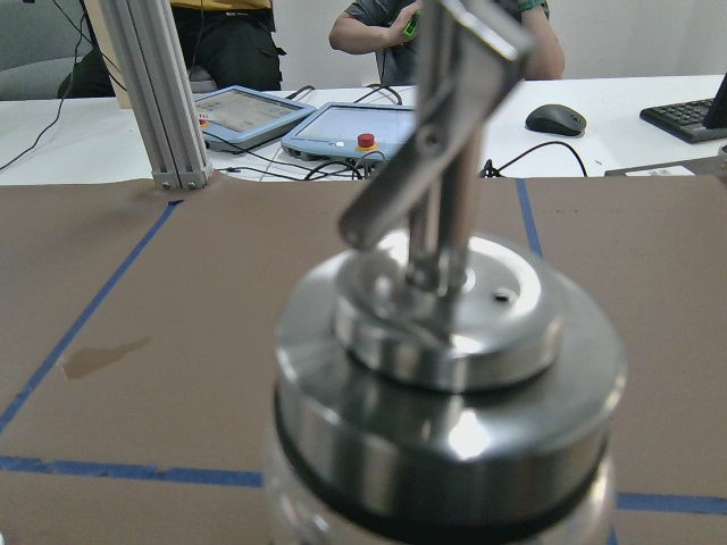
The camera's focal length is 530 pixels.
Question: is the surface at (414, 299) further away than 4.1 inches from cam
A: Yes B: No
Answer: A

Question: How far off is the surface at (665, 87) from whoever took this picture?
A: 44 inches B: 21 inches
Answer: A

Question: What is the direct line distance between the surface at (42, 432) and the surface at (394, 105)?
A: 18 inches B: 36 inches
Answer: B

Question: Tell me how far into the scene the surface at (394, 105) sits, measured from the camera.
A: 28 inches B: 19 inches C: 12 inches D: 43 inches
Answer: D

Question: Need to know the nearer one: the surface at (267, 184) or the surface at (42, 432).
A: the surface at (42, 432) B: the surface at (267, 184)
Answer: A

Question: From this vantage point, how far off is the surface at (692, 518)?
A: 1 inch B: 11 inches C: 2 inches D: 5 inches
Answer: B

